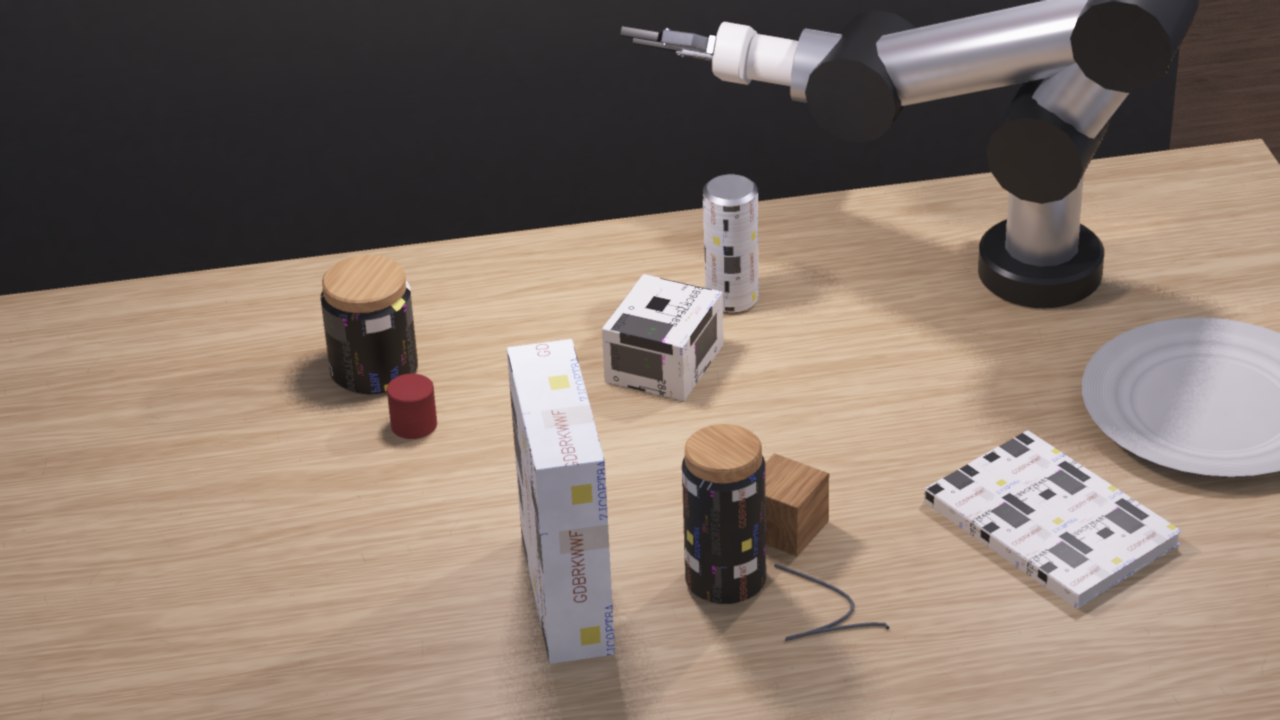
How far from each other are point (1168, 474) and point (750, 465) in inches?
17.25

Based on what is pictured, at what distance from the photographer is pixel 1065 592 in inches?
89.02

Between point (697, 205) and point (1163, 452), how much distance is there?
2.834ft

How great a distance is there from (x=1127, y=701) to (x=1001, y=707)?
0.339 ft

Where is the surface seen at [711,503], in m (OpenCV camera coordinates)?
(0.060, 0.119, 2.205)

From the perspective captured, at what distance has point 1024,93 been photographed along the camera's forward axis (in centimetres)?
255.0

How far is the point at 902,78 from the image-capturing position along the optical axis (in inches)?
101.58

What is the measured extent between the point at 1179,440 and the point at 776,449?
0.370 m

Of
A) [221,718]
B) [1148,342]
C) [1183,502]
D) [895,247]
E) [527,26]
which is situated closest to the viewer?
[221,718]

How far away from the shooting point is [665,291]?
254.5 centimetres

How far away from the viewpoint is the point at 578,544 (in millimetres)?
2152

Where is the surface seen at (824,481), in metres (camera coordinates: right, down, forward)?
(0.162, 0.107, 2.325)

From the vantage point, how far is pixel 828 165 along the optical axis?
3.117 meters

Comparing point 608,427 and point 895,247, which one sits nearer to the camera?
point 608,427

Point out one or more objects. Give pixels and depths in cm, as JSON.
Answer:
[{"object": "plate", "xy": [1191, 395], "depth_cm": 248.4}, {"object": "box", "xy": [663, 337], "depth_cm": 248.5}]

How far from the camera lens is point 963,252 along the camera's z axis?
2.694 meters

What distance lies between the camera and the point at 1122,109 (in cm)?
314.2

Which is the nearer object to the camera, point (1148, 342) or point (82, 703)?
point (82, 703)
